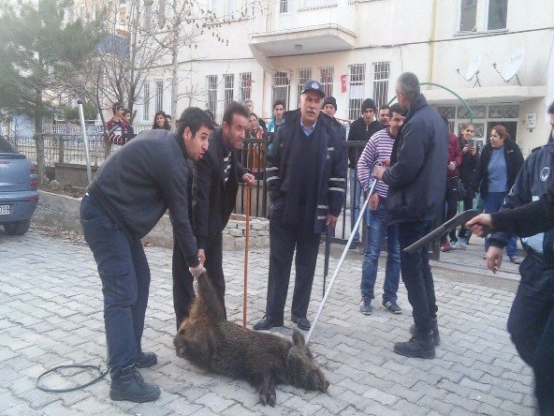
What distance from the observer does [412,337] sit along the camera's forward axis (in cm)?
438

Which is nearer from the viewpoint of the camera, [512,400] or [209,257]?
[512,400]

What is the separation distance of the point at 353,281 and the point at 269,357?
309 centimetres

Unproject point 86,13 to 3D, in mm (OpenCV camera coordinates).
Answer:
(-4589, -4679, 11903)

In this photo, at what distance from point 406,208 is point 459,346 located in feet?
4.64

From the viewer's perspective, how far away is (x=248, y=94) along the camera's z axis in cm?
1868

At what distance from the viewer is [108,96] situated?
12304mm

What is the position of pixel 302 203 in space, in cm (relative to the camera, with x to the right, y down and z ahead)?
(25, -4, 483)

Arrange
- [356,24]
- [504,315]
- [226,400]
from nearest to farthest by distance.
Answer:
[226,400], [504,315], [356,24]

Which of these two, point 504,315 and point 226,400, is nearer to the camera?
point 226,400

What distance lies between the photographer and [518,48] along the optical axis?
13519 millimetres

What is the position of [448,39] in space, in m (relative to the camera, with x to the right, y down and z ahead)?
(5.04, -4.93, 14.59)

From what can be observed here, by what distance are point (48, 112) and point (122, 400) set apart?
10103 mm

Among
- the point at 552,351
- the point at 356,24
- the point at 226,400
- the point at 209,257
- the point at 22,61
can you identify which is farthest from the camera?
the point at 356,24

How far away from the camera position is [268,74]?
18.1 meters

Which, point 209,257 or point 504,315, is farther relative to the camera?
point 504,315

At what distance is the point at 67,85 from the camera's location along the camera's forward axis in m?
11.3

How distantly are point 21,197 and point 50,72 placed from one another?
4.49 metres

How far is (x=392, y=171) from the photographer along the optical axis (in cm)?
436

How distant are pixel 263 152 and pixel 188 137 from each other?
15.0 ft

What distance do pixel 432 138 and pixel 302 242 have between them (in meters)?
1.56

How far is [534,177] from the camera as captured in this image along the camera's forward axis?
11.3ft

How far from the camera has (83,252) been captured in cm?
791
